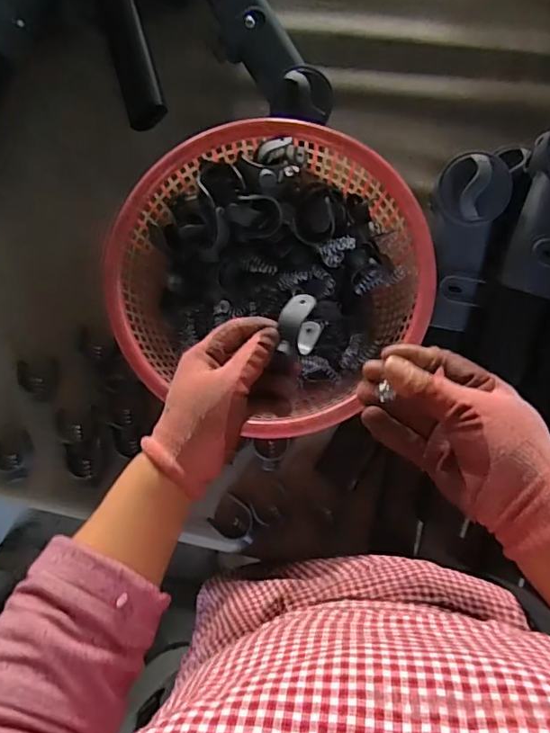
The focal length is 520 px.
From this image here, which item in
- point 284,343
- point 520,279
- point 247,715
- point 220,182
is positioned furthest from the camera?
point 220,182

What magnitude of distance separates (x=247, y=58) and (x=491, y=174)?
0.283 m

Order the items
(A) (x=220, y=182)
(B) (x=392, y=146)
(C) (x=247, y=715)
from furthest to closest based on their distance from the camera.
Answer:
(B) (x=392, y=146), (A) (x=220, y=182), (C) (x=247, y=715)

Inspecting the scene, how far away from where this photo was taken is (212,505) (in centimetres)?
54.9

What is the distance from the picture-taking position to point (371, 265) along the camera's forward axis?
0.531 m

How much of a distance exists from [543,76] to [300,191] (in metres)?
0.336

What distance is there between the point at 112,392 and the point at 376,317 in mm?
301

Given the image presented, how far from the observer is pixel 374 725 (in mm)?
182

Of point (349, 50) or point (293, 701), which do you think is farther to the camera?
point (349, 50)

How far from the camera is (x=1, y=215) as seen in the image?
0.584 m

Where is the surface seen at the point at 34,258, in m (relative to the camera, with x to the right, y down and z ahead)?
(-0.268, -0.120, 0.582)

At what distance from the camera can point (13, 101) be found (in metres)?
0.566

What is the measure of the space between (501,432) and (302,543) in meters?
0.301

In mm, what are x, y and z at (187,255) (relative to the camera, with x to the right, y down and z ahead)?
(-87, -111, 523)

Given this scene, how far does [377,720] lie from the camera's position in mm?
183

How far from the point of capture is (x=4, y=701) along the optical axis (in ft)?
0.926

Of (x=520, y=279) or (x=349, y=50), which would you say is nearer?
(x=520, y=279)

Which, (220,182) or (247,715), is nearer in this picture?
(247,715)

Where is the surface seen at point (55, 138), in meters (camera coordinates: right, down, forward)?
(-0.238, -0.248, 0.566)

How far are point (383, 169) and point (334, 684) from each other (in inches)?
17.10

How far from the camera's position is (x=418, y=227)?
49.2 cm

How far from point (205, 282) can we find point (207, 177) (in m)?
0.106

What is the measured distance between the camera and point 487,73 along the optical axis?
61.6 cm
